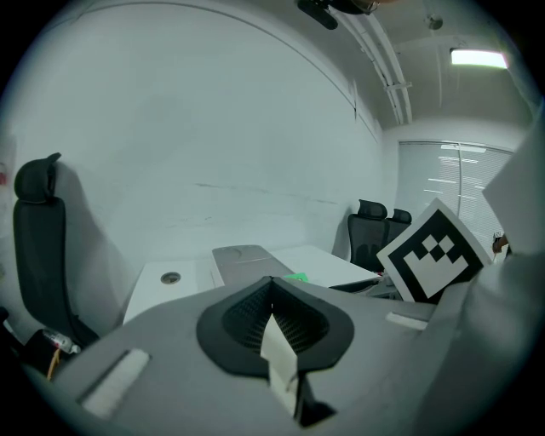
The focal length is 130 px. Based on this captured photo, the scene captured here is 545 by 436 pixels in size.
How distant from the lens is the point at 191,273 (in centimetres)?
39.4

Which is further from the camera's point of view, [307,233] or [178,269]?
[307,233]

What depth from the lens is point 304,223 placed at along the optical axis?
2.742 feet

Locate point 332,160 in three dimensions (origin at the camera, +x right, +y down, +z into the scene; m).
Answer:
(0.466, -0.433, 0.910)

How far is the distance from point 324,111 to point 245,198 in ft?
2.99

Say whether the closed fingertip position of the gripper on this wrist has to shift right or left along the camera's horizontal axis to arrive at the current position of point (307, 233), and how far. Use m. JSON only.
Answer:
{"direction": "right", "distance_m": 0.235}

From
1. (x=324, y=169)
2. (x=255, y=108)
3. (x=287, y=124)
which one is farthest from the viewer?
(x=324, y=169)

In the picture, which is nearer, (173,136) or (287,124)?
(173,136)

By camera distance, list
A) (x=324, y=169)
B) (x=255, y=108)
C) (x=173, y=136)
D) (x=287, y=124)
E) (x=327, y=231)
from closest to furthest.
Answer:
1. (x=173, y=136)
2. (x=255, y=108)
3. (x=287, y=124)
4. (x=324, y=169)
5. (x=327, y=231)

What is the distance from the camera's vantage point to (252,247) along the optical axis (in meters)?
0.50

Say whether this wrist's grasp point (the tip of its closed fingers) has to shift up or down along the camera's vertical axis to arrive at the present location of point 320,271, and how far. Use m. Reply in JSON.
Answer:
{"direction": "down", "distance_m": 0.201}

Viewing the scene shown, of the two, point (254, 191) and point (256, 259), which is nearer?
point (256, 259)

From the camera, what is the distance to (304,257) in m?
0.66

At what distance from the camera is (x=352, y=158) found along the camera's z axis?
3.650 feet

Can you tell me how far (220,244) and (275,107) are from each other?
2.461 feet

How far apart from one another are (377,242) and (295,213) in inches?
40.89

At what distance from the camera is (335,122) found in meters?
0.87

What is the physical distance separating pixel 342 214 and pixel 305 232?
54.4cm

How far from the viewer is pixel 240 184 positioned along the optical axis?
552mm

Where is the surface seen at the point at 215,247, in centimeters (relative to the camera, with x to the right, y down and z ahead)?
(-25.8, 14.1, 53.5)

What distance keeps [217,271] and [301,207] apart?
613 mm

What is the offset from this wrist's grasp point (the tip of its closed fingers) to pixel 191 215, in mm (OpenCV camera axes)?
(-333, -53, 350)

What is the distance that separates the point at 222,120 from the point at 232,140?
95 mm

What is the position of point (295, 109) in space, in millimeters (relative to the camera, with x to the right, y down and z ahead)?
(137, -640, 636)

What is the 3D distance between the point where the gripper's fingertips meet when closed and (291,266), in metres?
0.49

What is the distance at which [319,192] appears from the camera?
876 mm

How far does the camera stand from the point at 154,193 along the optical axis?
0.37 m
